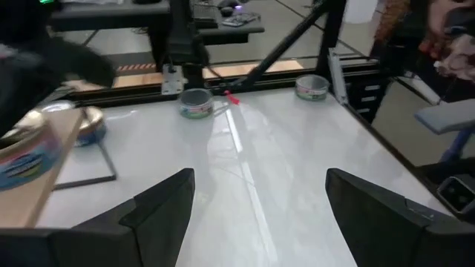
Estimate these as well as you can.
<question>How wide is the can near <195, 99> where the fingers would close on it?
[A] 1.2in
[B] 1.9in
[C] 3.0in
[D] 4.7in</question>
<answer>C</answer>
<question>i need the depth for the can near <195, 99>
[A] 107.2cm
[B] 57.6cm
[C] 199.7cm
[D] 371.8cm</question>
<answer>B</answer>
